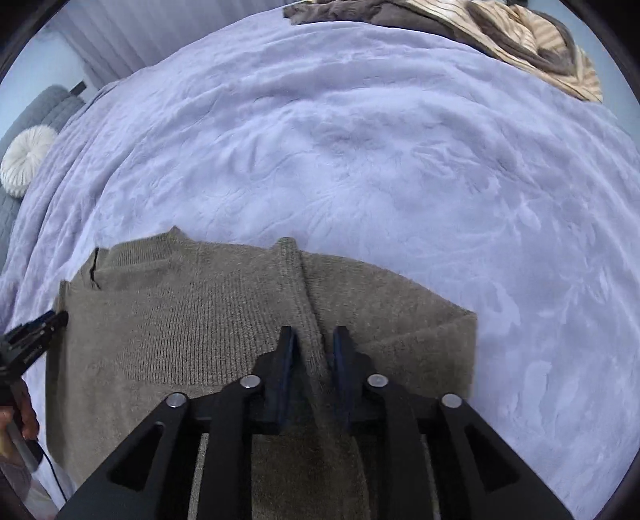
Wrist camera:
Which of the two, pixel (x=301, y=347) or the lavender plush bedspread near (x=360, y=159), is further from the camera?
the lavender plush bedspread near (x=360, y=159)
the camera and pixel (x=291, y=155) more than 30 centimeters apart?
no
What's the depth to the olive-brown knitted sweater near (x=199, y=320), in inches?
5.5 inches
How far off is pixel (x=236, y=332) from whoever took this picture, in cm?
12.9 centimeters
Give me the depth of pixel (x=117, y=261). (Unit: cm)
17.9 centimeters
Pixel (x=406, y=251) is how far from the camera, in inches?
5.3 inches
